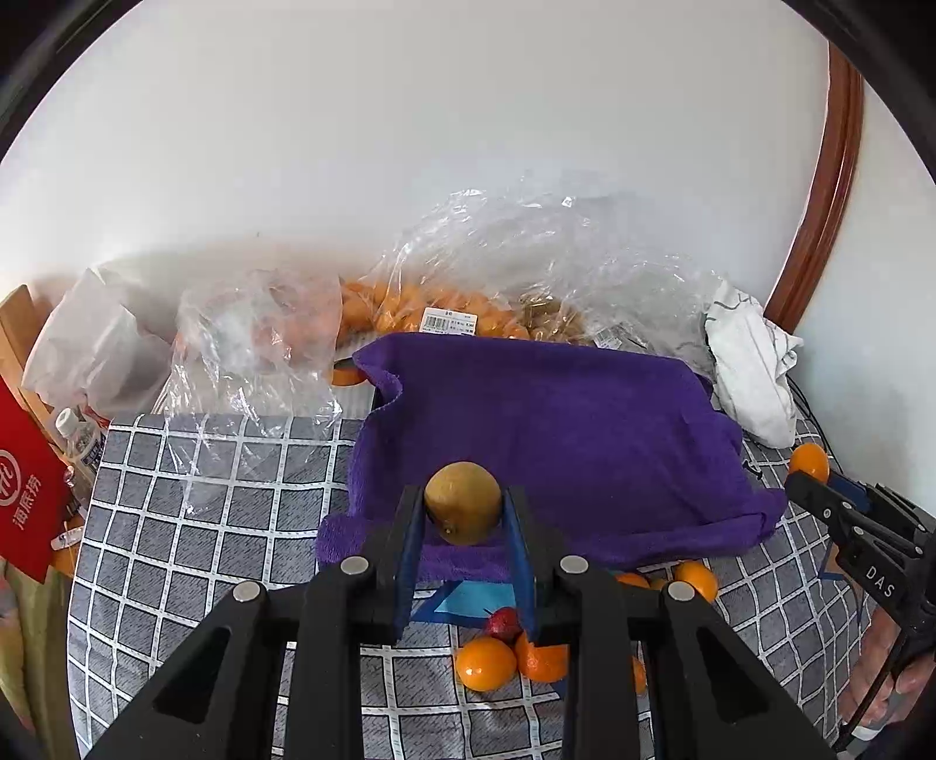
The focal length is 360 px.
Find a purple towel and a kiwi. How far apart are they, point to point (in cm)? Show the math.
Purple towel: at (622, 455), depth ~ 29.5 cm
Kiwi: at (463, 494), depth ~ 11.0 cm
Difference across the image ~ 14.2 cm
Depth difference = 29.5 - 11.0 = 18.5 cm
Total distance = sqrt(difference across the image**2 + depth difference**2) = sqrt(14.2**2 + 18.5**2) = 23.3 cm
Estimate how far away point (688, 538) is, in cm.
21.0
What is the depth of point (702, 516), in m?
0.251
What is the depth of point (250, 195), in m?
0.320
